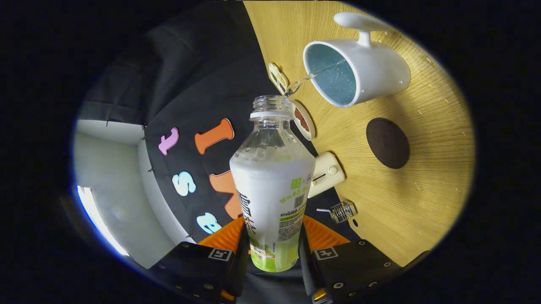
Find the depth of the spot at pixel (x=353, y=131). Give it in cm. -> Approximately 27.1 centimetres.
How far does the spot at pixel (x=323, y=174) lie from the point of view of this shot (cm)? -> 40.7 centimetres from the camera.
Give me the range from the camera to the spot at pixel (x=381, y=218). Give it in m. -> 0.276 metres or so.
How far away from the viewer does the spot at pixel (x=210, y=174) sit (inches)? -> Somewhere near 33.6 inches.
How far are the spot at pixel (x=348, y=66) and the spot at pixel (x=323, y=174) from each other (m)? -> Estimated: 0.360 metres.
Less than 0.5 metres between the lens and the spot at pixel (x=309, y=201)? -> No
